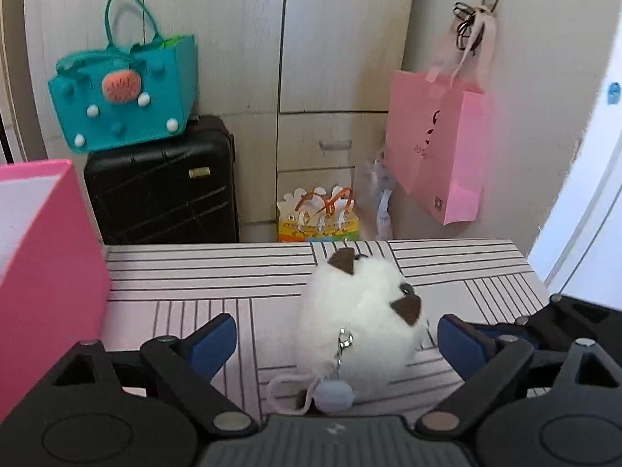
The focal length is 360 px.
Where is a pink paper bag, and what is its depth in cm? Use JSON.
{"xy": [438, 151], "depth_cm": 65.9}
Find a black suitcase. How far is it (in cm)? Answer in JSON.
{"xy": [162, 184], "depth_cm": 71.7}
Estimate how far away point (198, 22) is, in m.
0.707
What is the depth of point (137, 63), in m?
0.565
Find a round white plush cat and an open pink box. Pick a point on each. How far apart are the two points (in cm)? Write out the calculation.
Round white plush cat: at (357, 322), depth ≈ 17.2 cm
Open pink box: at (34, 274), depth ≈ 12.8 cm
Difference in the image plane ≈ 16.1 cm
Depth difference = 17.2 − 12.8 = 4.4 cm
Straight-line distance = √(difference in the image plane² + depth difference²) = √(16.1² + 4.4²) = 16.7 cm
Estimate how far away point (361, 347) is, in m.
0.168
